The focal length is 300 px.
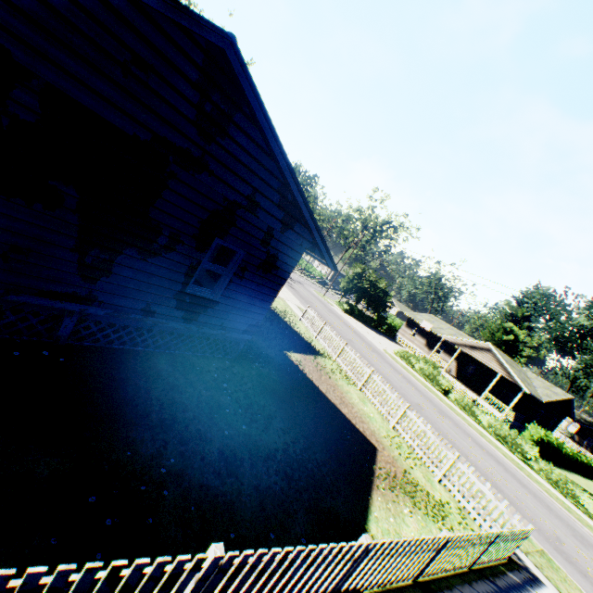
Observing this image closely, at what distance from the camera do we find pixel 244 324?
31.2 feet

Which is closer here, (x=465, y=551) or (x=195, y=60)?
(x=195, y=60)

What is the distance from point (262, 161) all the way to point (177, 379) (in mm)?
5704

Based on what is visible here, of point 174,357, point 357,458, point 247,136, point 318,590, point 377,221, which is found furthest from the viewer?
point 377,221

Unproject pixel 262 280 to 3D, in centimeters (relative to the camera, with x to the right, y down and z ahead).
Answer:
(-103, -49, 901)

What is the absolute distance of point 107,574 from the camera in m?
2.54

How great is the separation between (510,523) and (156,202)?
12.9 meters

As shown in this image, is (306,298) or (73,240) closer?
(73,240)

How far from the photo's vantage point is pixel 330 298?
4681cm

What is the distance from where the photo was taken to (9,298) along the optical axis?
5.17 m

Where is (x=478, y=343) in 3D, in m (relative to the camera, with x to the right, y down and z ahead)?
(21.07, 5.41, 34.31)

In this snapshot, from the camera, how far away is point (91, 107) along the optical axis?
15.3ft

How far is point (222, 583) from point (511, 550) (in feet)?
31.3

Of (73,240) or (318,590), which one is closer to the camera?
(318,590)

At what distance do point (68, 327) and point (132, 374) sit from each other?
1.62 m

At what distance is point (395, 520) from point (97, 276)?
351 inches

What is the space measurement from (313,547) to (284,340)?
450 inches

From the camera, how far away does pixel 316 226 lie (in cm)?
839

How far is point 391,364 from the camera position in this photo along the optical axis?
2648cm

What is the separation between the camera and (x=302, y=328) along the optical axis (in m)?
19.5

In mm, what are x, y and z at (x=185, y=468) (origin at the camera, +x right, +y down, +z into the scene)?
(-1984, 3080, 5312)

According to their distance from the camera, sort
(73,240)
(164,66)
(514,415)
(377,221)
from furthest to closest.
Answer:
1. (377,221)
2. (514,415)
3. (73,240)
4. (164,66)

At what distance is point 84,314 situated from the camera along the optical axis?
6.30 meters
